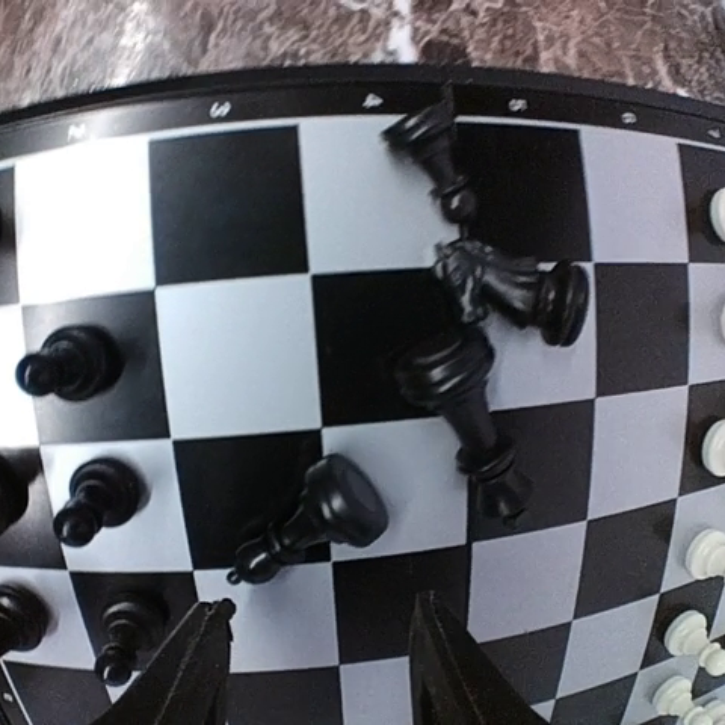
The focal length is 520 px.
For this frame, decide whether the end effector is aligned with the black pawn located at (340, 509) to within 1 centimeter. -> No.
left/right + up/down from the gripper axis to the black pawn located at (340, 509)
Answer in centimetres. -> 0.4 centimeters right; 2.1 centimeters up.
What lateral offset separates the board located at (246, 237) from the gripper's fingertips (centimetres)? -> 1.5 centimeters left.
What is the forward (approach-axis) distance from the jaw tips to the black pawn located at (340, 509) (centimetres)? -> 1.2 centimeters.
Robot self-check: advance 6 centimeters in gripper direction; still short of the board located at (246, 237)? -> No.
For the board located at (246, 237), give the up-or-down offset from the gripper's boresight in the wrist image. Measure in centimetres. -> 6.6 centimeters up.
